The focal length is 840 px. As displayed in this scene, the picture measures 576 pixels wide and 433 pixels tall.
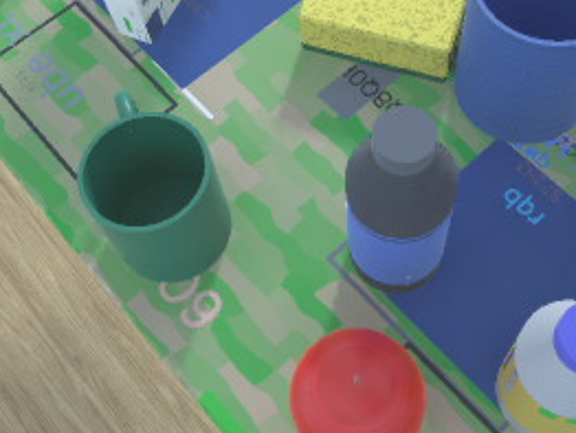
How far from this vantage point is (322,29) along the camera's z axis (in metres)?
0.546

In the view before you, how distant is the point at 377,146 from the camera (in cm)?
38.0

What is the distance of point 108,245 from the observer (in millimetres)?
530

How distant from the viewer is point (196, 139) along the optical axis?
46.5 cm
